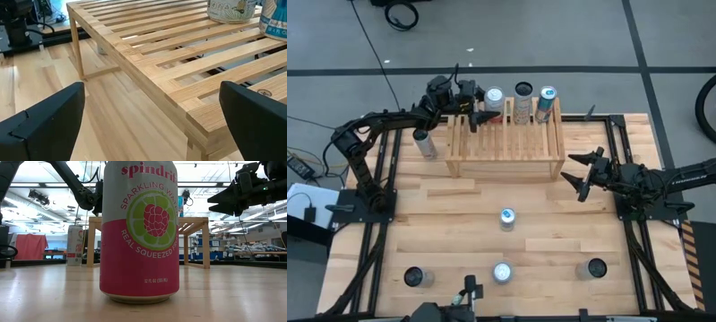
Determine the axial distance between the fingertips and the slats at (144, 21).
Answer:
204 mm
